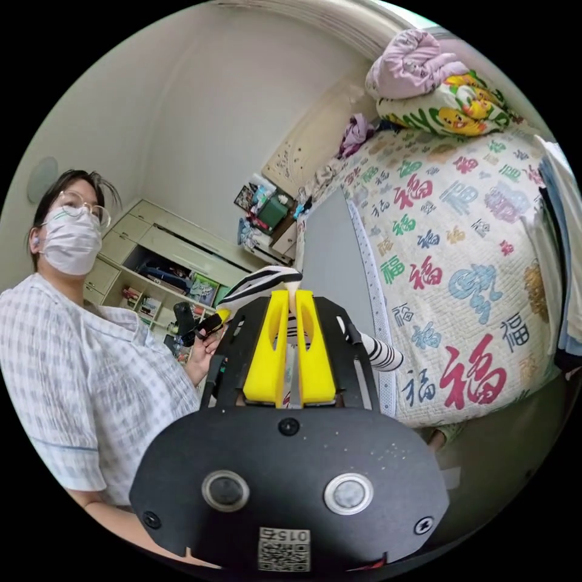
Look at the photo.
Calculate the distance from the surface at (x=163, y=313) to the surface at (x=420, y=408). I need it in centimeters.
Straight line: 307.2 centimeters.
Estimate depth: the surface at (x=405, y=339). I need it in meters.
Approximately 0.429 meters.
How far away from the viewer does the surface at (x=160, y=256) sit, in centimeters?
About 205.8 centimeters.
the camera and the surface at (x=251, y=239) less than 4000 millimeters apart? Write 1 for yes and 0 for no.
1
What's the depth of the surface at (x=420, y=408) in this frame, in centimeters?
It's about 30.8 centimeters away.
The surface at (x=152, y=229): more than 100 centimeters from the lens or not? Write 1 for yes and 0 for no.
1
